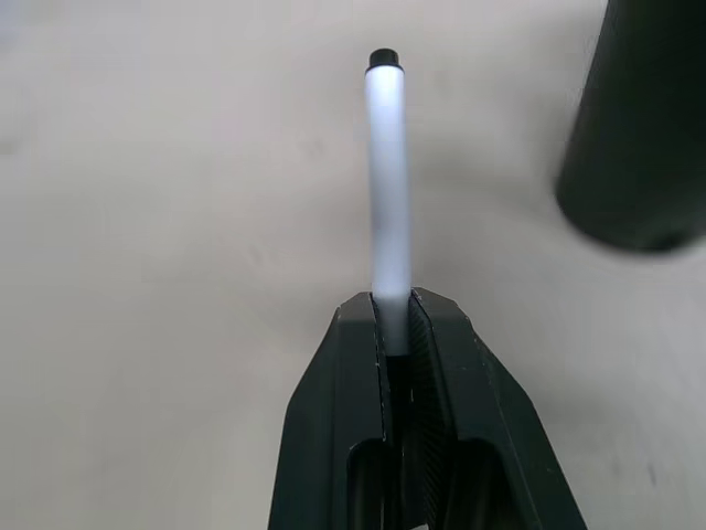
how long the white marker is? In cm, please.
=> 6.4
